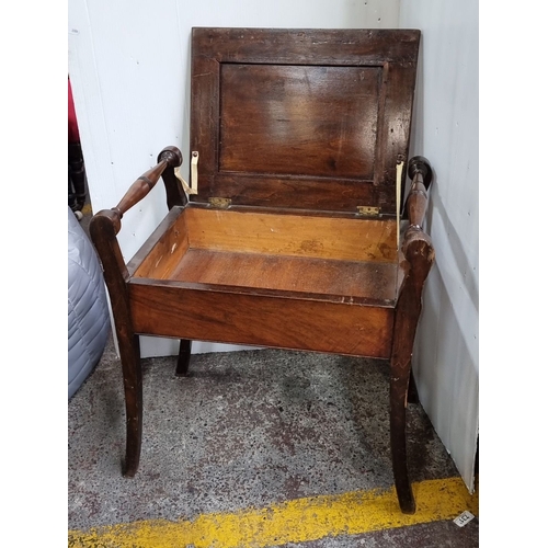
the hinged wooden lid measured width ... 47 centimeters
